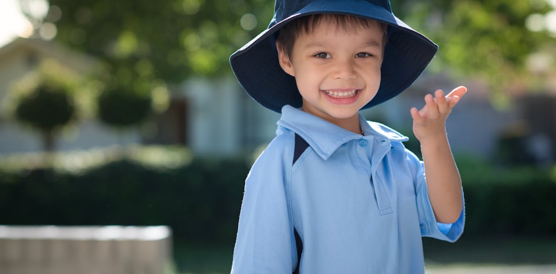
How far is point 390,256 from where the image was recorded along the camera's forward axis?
5.36 feet

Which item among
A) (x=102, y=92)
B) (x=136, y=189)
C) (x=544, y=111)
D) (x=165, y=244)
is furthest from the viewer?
(x=544, y=111)

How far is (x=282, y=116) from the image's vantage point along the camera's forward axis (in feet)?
5.67

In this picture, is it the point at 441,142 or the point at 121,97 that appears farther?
the point at 121,97

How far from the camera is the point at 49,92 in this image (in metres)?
9.54

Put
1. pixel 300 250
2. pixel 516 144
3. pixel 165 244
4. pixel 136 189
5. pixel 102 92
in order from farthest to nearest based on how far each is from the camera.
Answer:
pixel 516 144, pixel 102 92, pixel 136 189, pixel 165 244, pixel 300 250

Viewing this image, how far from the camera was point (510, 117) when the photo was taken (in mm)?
19406

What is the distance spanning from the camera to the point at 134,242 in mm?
5715

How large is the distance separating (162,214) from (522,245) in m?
5.20

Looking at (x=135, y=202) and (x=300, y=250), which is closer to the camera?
(x=300, y=250)

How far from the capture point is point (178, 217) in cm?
844

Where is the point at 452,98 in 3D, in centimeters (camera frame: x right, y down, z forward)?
(48, -11, 161)

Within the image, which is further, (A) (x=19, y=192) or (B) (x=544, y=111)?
(B) (x=544, y=111)

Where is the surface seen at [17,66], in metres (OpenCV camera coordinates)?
(-8.68, -2.34, 19.52)

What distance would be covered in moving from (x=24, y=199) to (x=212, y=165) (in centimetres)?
279

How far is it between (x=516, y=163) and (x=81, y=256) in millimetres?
12311

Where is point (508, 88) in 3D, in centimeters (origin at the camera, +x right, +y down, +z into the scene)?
(457, -96, 1163)

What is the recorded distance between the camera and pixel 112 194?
8414 millimetres

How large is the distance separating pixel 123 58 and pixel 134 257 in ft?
10.5

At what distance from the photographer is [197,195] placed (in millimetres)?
8375

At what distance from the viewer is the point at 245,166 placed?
828 cm

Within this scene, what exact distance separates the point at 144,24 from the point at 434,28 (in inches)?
179

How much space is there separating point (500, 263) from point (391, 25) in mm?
6640
